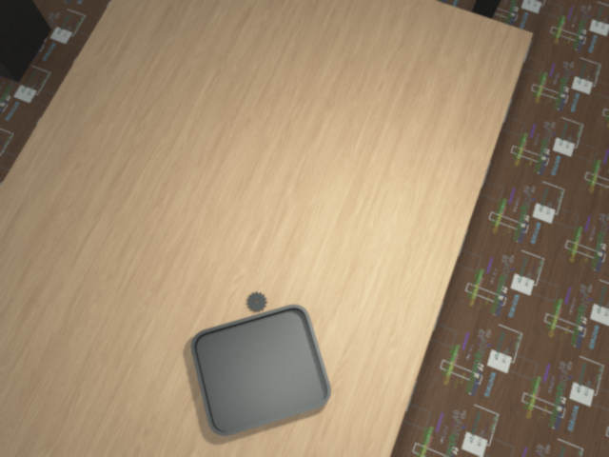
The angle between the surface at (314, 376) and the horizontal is 0 deg.
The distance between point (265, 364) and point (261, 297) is 12.7cm.
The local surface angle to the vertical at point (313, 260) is 90 deg.
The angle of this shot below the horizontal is 73 deg.
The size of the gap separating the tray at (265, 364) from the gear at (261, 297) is 0.7cm.
